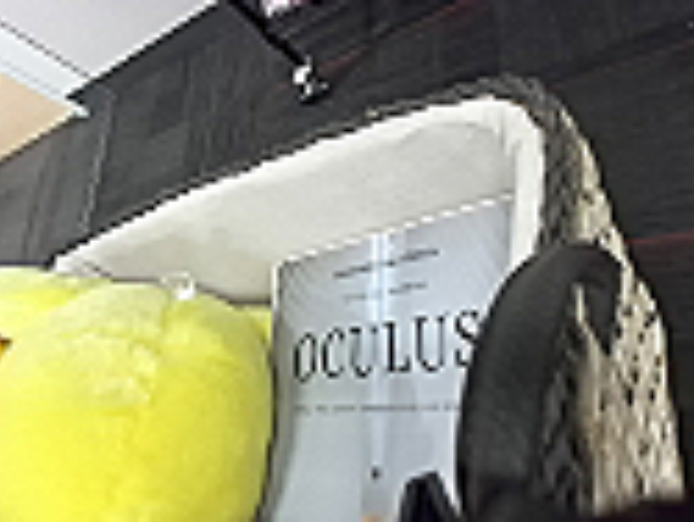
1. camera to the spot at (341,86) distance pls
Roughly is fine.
1.2 meters
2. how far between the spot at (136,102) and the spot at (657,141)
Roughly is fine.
1.7 meters
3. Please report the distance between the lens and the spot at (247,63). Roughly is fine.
1.5 meters
